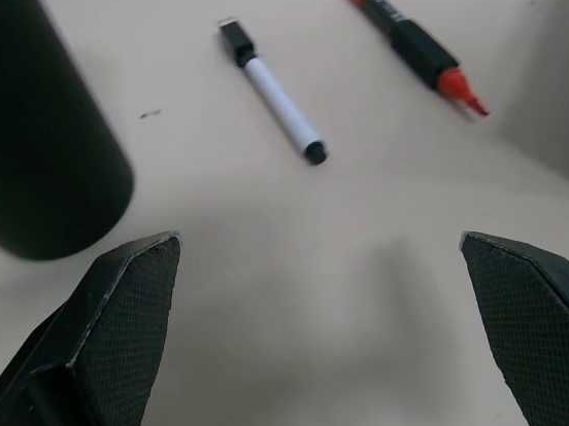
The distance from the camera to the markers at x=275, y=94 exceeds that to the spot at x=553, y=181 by 3.0 cm.
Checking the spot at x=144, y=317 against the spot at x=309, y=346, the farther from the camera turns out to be the spot at x=309, y=346.
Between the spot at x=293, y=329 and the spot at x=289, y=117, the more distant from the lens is the spot at x=289, y=117.
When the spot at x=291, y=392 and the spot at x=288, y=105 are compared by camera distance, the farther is the spot at x=288, y=105.
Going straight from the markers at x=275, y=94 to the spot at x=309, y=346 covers 10.9 cm.
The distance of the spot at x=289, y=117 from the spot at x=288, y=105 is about 0.7 cm.
